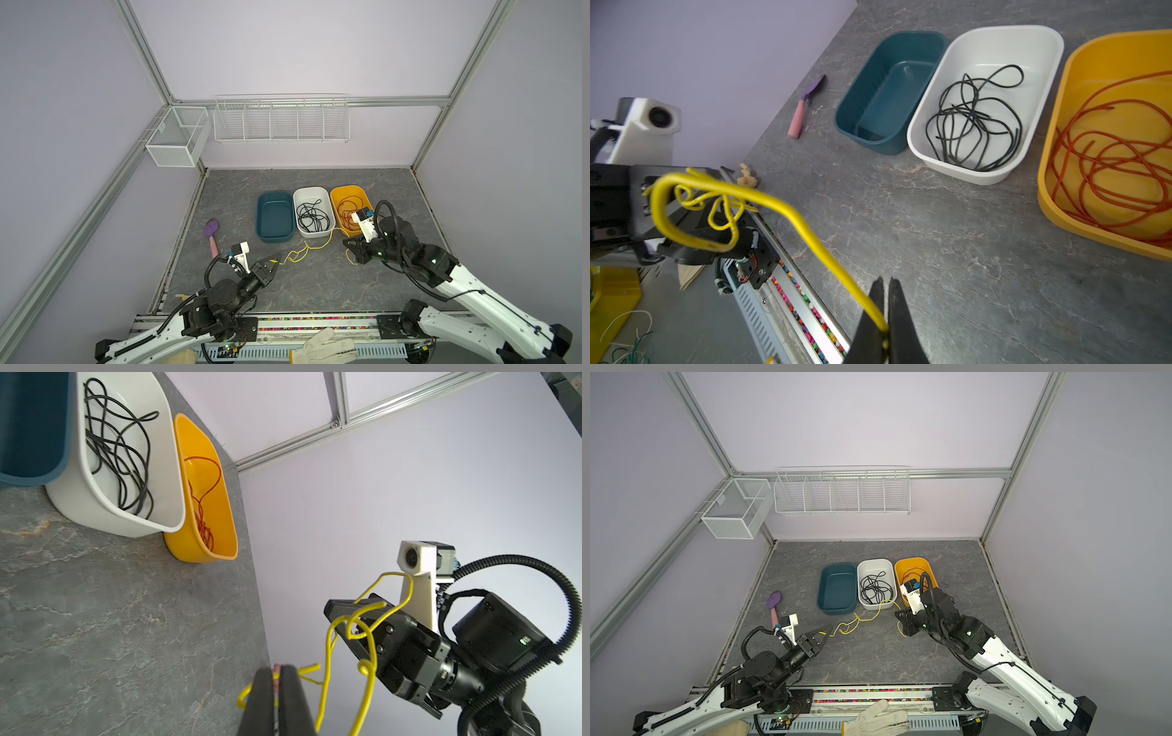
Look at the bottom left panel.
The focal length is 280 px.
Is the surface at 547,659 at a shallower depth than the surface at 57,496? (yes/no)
No.
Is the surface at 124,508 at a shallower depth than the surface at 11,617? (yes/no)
No.
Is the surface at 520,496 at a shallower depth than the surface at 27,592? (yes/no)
No.
